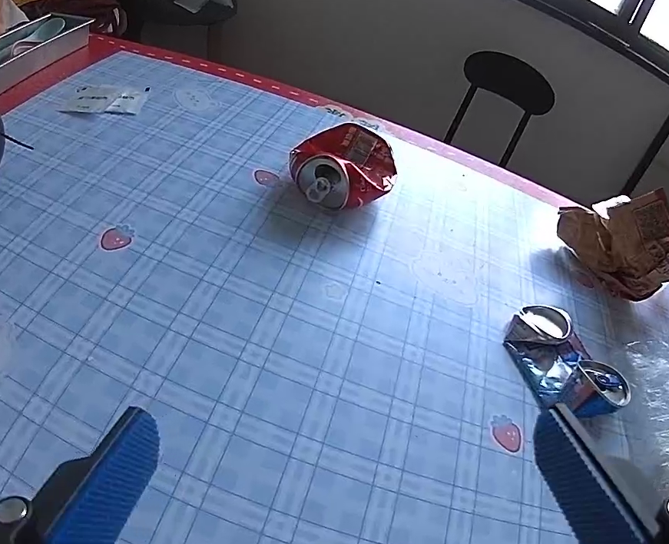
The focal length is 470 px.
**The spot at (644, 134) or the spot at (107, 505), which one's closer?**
spot at (107, 505)

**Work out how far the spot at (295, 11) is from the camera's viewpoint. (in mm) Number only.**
1144

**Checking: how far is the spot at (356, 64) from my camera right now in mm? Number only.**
1235

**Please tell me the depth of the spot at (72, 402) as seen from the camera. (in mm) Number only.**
238

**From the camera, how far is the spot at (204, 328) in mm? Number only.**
302

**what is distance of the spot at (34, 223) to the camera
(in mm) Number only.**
322

